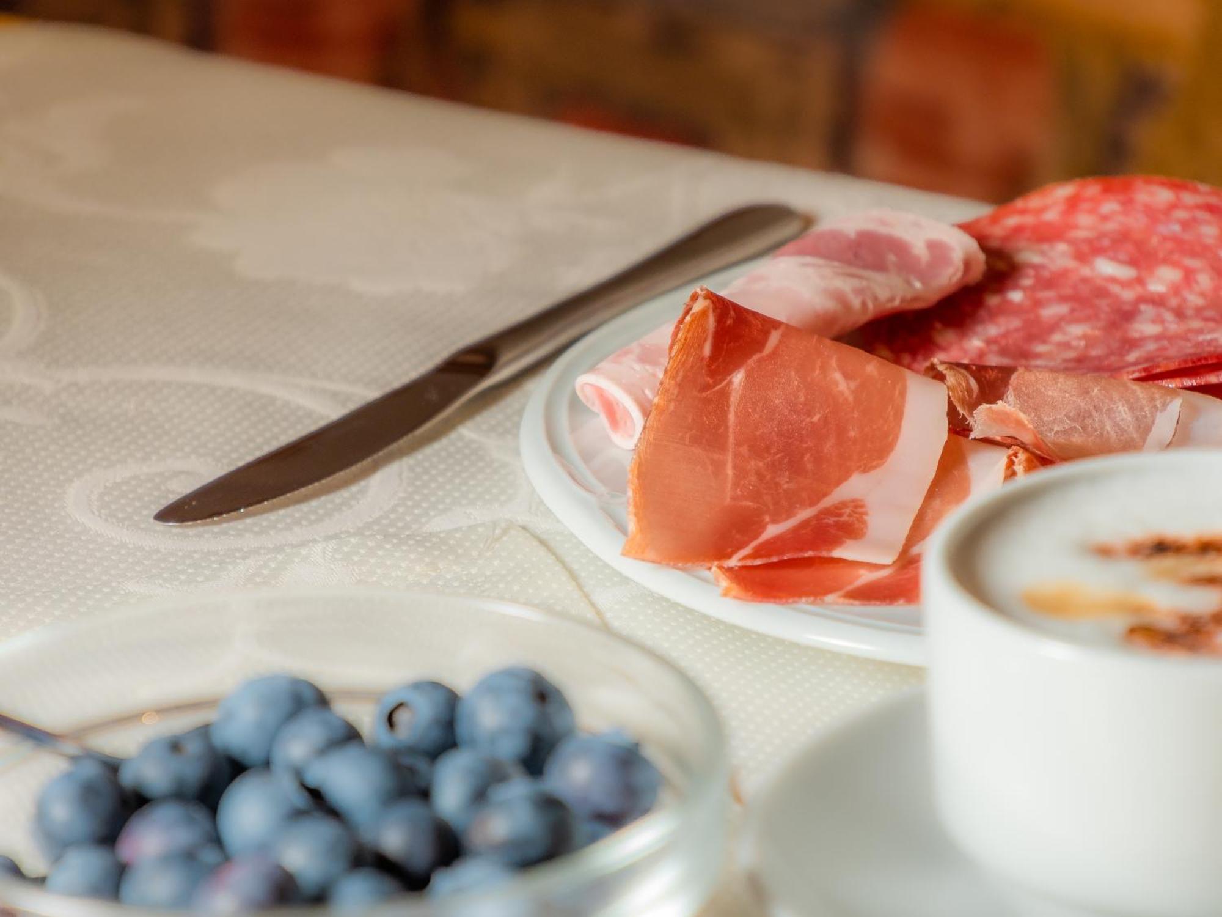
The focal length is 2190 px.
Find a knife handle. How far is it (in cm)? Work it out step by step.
Location: (633, 288)
Opposite edges: (450, 362), (798, 211)
Size in the image = √((798 − 450)² + (362 − 211)²) = 379 px
Physical size ≈ 9.1 cm
Depth = focal length × physical size ÷ size in the image = 2190 × 9.1 ÷ 379 = 52.6 cm
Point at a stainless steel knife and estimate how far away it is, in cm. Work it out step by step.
Location: (485, 365)
Opposite edges: (167, 522), (803, 214)
Size in the image = √((803 − 167)² + (522 − 214)²) = 707 px
Physical size ≈ 15.5 cm
Depth = focal length × physical size ÷ size in the image = 2190 × 15.5 ÷ 707 = 48.0 cm
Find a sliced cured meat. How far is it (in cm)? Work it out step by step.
Location: (804, 298)
Opposite edges: (580, 397), (962, 232)
Size in the image = √((962 − 580)² + (397 − 232)²) = 416 px
Physical size ≈ 9.1 cm
Depth = focal length × physical size ÷ size in the image = 2190 × 9.1 ÷ 416 = 47.9 cm
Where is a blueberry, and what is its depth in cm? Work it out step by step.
Location: (513, 716)
Opposite edges: (456, 711), (572, 721)
Size in the image = √((572 − 456)² + (721 − 711)²) = 116 px
Physical size ≈ 1.7 cm
Depth = focal length × physical size ÷ size in the image = 2190 × 1.7 ÷ 116 = 32.1 cm
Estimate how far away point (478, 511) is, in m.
0.428
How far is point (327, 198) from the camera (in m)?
0.597
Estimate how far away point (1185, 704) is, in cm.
30.6
